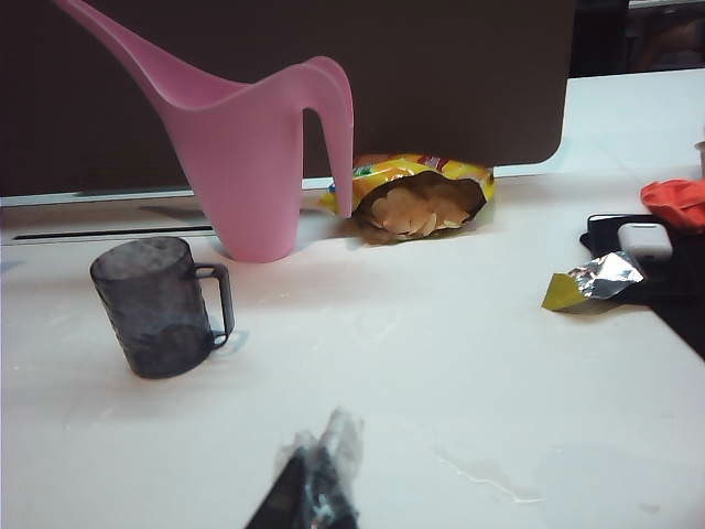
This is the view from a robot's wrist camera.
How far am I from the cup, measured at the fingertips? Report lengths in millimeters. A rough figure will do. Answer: Approximately 333 millimeters
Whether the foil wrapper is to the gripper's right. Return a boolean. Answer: True
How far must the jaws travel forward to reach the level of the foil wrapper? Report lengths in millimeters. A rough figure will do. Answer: Approximately 315 millimeters
